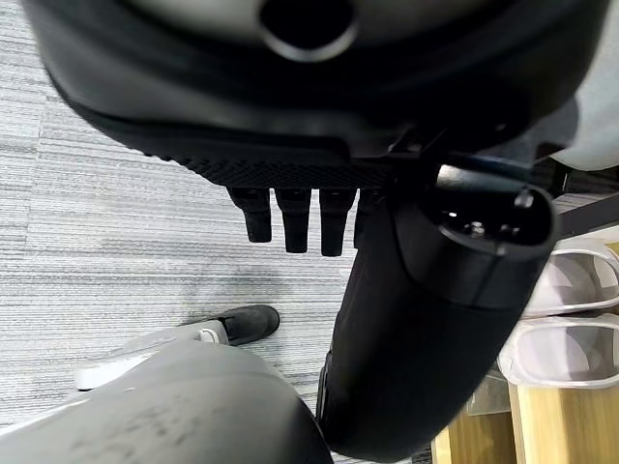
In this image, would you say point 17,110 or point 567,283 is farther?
point 17,110

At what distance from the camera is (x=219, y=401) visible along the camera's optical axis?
97mm

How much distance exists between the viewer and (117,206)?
48.6 centimetres

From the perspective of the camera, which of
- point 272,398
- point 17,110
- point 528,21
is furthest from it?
point 17,110

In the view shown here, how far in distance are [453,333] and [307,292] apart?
1.627 ft

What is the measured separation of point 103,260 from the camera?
476mm

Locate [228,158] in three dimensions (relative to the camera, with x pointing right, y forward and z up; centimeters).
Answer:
(-2.2, 6.7, 2.0)

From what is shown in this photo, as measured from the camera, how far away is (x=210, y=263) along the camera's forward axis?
50.9cm

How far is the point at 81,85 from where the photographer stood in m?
0.051

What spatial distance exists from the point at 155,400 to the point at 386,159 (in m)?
0.103

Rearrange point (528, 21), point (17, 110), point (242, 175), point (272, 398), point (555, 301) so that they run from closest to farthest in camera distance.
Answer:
point (528, 21)
point (242, 175)
point (272, 398)
point (555, 301)
point (17, 110)

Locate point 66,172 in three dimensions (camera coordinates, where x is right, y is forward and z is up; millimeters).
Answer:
(-416, 473, 115)

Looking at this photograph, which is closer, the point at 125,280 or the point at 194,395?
the point at 194,395

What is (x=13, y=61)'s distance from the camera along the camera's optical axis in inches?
18.40

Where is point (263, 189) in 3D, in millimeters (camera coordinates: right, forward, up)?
(-24, 115, 21)

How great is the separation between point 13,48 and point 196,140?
2.314ft

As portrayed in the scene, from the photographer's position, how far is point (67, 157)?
47.5 centimetres

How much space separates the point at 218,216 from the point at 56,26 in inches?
19.75

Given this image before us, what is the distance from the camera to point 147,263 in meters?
0.488

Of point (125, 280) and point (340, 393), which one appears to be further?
point (125, 280)

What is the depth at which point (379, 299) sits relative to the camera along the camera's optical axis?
68mm

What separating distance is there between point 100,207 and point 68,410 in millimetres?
491

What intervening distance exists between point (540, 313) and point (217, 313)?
0.466m
